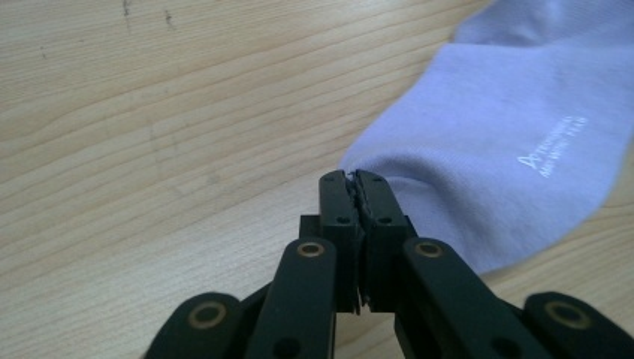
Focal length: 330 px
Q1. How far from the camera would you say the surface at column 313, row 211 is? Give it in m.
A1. 0.138

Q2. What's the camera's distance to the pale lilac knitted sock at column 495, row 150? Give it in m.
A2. 0.135

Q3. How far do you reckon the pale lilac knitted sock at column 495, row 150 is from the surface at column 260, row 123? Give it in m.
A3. 0.104

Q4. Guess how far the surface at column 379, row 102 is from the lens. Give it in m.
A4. 0.160

